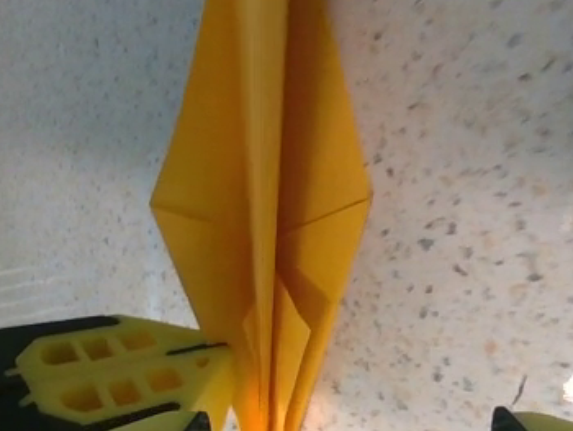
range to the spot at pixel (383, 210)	17 cm.
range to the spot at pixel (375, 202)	17 cm.
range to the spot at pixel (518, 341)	14 cm.
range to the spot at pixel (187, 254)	19 cm.
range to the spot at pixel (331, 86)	18 cm.
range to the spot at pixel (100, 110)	34 cm.
